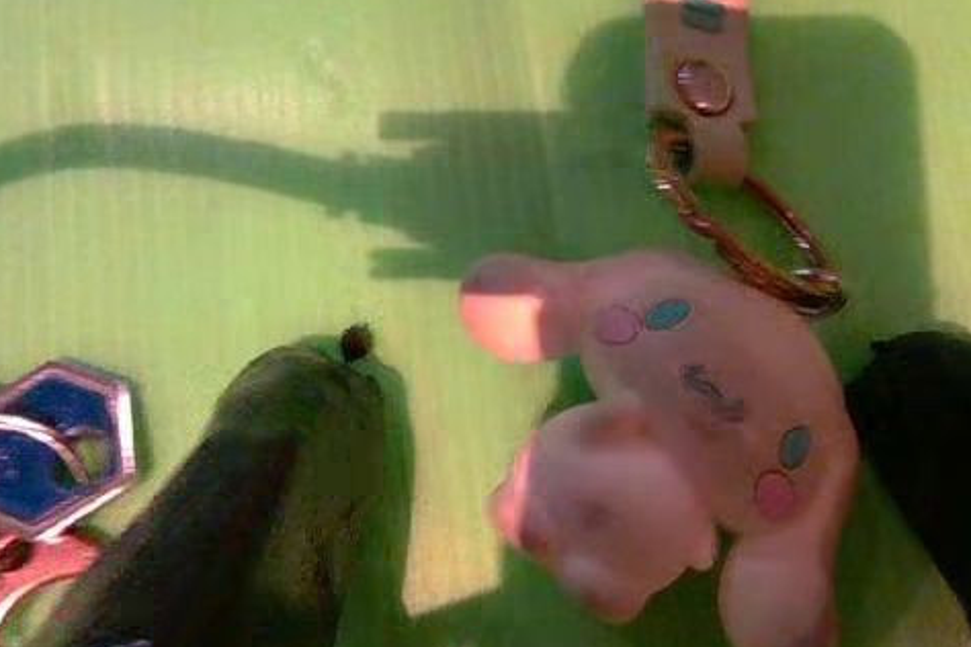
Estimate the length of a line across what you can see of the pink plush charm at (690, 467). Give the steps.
Actual span: about 3.6 cm
Endpoints: (513, 467), (855, 467)
Span in the image = 855 - 513 = 342 px
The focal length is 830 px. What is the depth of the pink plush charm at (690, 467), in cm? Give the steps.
Depth = focal length * actual span / span in the image = 830 * 3.6 / 342 = 8.7 cm
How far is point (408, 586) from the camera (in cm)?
9.9
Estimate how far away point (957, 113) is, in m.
0.113
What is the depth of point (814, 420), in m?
0.087
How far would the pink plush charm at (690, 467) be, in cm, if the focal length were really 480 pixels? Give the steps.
Depth = focal length * actual span / span in the image = 480 * 3.6 / 342 = 5.1 cm
